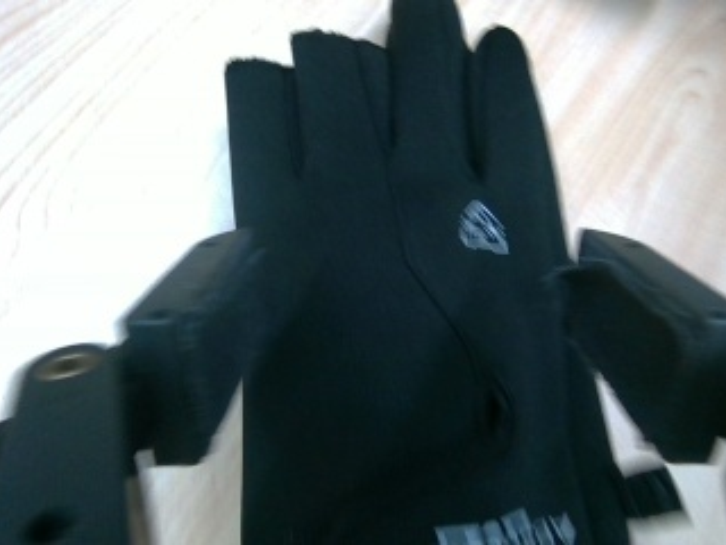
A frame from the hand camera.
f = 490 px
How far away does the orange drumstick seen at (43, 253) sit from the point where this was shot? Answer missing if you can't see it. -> missing
From this vantage point, how far off is the black glove seen at (402, 228)? Answer missing if you can't see it. -> 6.1 inches
Please tell me the depth of the spot at (525, 332) as seen from the camera. -> 5.6 inches
